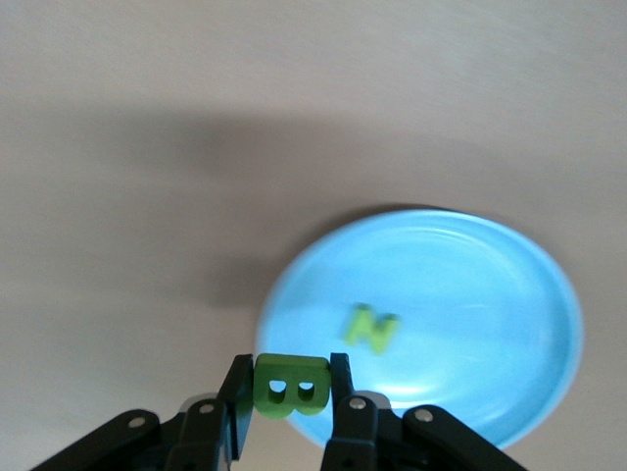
Which one is more distant from the lens: pixel x=292, y=431 or the round blue plate at x=490, y=324? Tell me briefly.
Probably pixel x=292, y=431.
Pixel x=467, y=385: how much farther than pixel x=361, y=112? Roughly is fine. Tell me briefly.
Pixel x=467, y=385 sits 5 centimetres further back.
distance camera pixel x=307, y=156
Roughly is fine. Tell me briefly.
The camera is 22 centimetres from pixel x=307, y=156.
Quick check: how far is pixel x=292, y=431 from pixel x=80, y=271? Roughly is fine. Tell me briefly.
I get 20 centimetres.
Compute the depth of pixel x=303, y=362 in camera coordinates. Roughly is fine. Tell me briefly.
The camera is 14 centimetres from pixel x=303, y=362.
Along the viewing direction, how far away is pixel x=136, y=233? Roughly is fine. Tell me briefly.
Its depth is about 25 centimetres.
